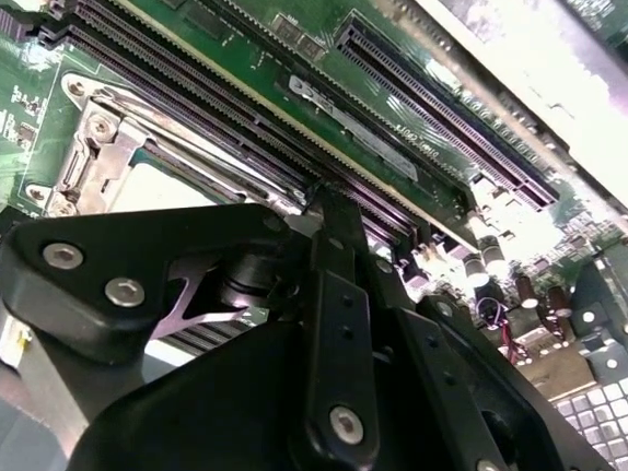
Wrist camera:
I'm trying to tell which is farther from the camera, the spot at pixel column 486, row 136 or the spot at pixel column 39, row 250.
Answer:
the spot at pixel column 486, row 136
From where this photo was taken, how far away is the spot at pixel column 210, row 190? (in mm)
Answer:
~160 millimeters
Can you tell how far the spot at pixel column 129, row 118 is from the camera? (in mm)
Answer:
~143 millimeters
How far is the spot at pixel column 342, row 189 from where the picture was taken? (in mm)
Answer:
~157 millimeters
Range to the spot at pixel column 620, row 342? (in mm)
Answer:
~170 millimeters
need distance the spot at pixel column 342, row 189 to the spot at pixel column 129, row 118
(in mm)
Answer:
~77 millimeters
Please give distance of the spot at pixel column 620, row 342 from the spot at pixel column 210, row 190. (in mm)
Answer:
~168 millimeters
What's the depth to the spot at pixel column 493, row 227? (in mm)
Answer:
~167 millimeters
